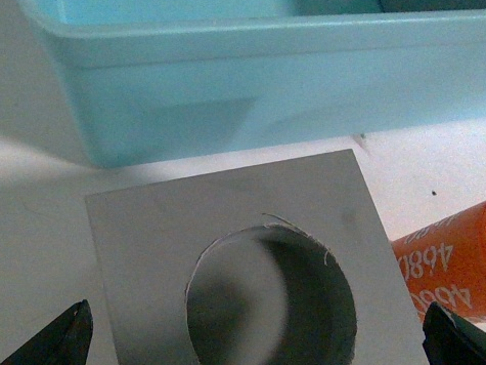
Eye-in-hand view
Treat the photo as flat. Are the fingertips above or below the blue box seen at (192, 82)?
below

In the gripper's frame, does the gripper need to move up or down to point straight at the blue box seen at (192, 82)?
up

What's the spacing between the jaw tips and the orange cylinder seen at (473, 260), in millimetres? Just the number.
96

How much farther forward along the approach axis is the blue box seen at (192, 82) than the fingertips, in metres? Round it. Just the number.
0.06

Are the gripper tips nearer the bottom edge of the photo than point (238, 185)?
yes

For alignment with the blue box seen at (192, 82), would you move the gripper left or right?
left

